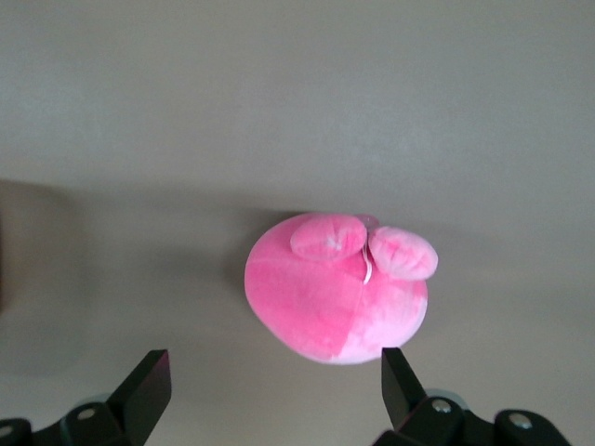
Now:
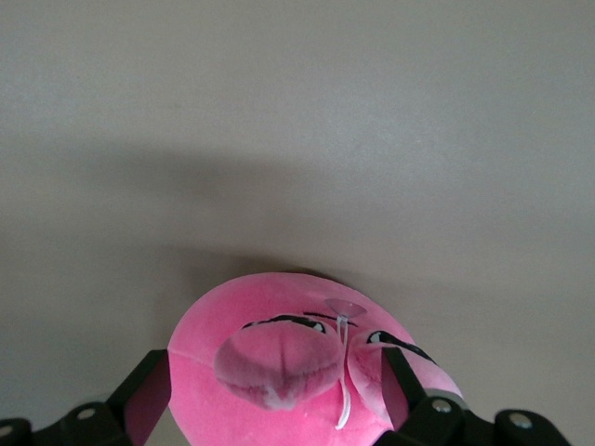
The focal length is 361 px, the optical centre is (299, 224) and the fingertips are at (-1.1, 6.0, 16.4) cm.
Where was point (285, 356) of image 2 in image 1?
[335, 223]
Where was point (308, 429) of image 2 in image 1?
[347, 284]
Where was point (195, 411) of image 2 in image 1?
[274, 289]
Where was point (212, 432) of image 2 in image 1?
[286, 298]
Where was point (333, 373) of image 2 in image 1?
[360, 238]
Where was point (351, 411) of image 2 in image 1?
[375, 274]
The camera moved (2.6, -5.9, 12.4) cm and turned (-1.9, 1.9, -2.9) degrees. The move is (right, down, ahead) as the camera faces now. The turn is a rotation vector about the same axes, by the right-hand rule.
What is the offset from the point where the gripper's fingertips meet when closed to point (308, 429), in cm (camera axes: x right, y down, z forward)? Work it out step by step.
Match in image 1: (347, 284)
Lens distortion: small
With the camera's turn undone = (347, 284) rotated by (1.9, -1.9, 2.9) degrees = (332, 274)
Disparity in y = 274 - 429 = -155 px
Pixels from centre = 274 - 224 = 50 px
Depth = (focal length × move down - pixels from centre × move ahead) / disparity = (361 × (-5.9) - 50 × 12.4) / (-155) = (-2129.9 - 620) / (-155) = -2749.9 / (-155) = 17.7 cm
Right of the camera ≈ 0.4 cm
Down from the camera ≈ 10.2 cm
From the fingertips = (right, down, depth) - fingertips = (0.4, 10.2, 17.7) - (-1.1, 6.0, 16.4) = (1.5, 4.2, 1.3) cm
Between the fingers? no
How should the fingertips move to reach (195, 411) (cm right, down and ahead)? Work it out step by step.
Match in image 1: (274, 289)
Lens distortion: small
With the camera's turn undone = (274, 289) rotated by (1.9, -1.9, 2.9) degrees = (259, 275)
Disparity in y = 275 - 411 = -136 px
Pixels from centre = 275 - 224 = 51 px
Depth = (focal length × move down - pixels from centre × move ahead) / disparity = (361 × (-5.9) - 51 × 12.4) / (-136) = (-2129.9 - 632.4) / (-136) = -2762.3 / (-136) = 20.3 cm
Right of the camera = (x - centre x) × depth / focal length = (195 - 299) × 20.3 / 361 = -5.8 cm
Down from the camera = (y - centre y) × depth / focal length = (411 - 224) × 20.3 / 361 = 10.5 cm
From the fingertips = (right, down, depth) - fingertips = (-5.8, 10.5, 20.3) - (-1.1, 6.0, 16.4) = (-4.7, 4.5, 3.9) cm
Between the fingers? no
